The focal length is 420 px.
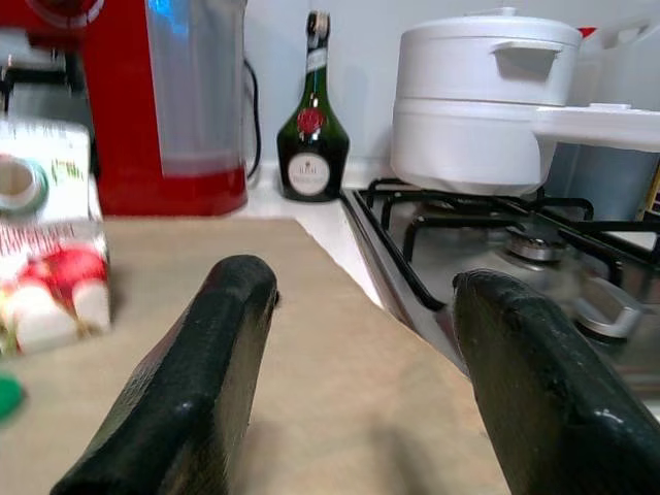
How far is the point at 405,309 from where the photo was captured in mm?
267

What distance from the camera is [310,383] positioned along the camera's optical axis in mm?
197

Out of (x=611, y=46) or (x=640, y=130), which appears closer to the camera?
(x=640, y=130)

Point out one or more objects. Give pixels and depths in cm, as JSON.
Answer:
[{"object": "carton", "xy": [46, 259], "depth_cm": 21.8}]

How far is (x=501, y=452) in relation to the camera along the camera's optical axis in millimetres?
79

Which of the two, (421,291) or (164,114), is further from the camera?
(164,114)

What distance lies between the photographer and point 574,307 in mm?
236

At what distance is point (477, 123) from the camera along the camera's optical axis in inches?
16.70

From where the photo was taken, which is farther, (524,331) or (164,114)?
(164,114)

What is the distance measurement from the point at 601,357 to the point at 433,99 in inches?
16.54

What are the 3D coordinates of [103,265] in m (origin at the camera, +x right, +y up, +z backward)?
(-0.124, -0.012, -0.231)

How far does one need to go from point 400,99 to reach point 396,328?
1.070 feet

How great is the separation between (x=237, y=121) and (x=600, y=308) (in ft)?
1.388

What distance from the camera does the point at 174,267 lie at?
13.07 inches

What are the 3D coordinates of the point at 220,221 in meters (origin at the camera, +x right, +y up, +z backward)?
(-0.120, 0.025, -0.469)

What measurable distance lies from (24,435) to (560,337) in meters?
0.194

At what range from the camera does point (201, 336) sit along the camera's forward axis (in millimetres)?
64

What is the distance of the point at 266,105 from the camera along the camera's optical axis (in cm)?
63.6
